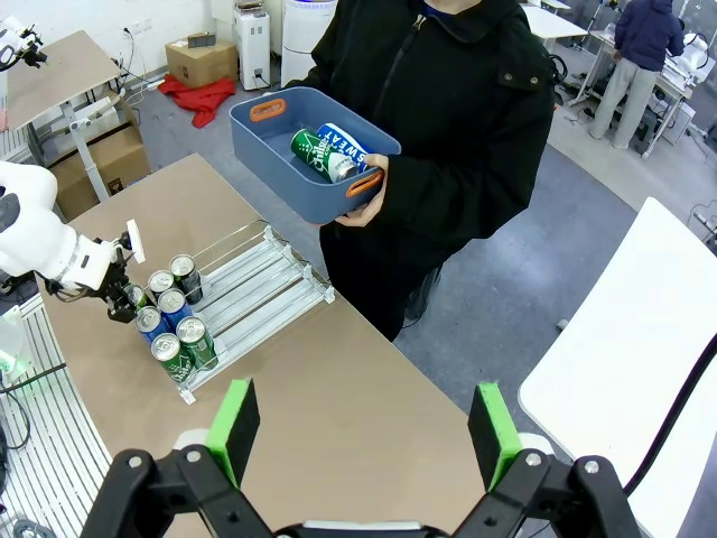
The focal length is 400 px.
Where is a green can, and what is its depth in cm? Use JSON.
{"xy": [315, 150], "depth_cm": 68.6}
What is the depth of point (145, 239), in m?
0.918
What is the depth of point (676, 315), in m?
0.953
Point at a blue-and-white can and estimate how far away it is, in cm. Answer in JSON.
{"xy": [340, 139], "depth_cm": 68.5}
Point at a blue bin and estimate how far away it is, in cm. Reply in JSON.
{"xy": [264, 122], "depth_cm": 73.0}
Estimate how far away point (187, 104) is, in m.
2.649
